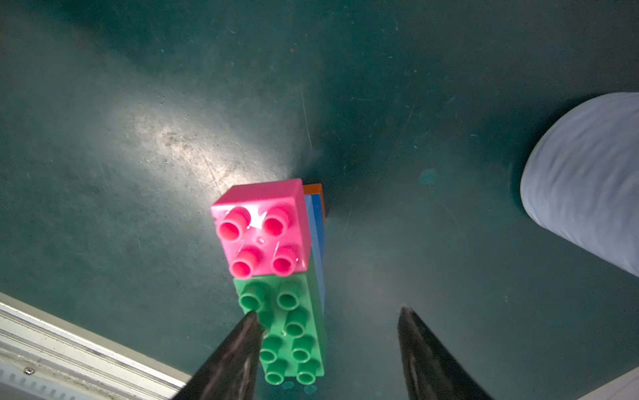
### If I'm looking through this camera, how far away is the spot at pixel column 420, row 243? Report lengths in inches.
8.2

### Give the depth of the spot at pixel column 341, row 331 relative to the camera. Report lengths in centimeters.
24.8

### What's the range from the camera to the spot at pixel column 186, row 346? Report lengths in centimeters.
25.5

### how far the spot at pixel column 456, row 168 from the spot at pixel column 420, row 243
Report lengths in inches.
2.7

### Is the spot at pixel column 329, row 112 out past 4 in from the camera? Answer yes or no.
Yes.

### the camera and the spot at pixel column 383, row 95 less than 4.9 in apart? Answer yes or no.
No.

